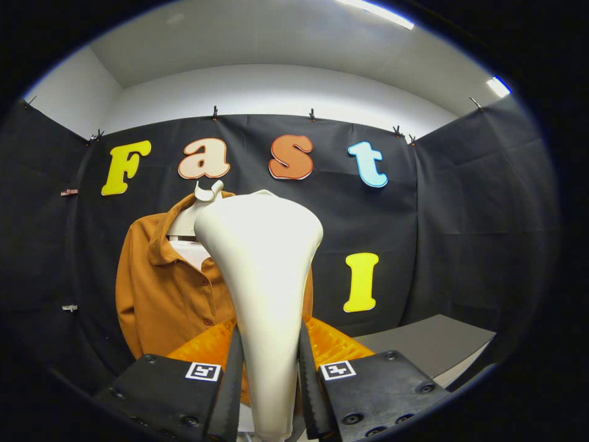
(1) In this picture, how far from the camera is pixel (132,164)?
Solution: 0.715 m
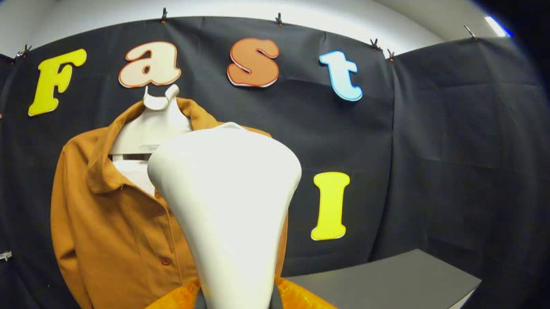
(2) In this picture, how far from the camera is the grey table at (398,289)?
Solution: 0.377 m
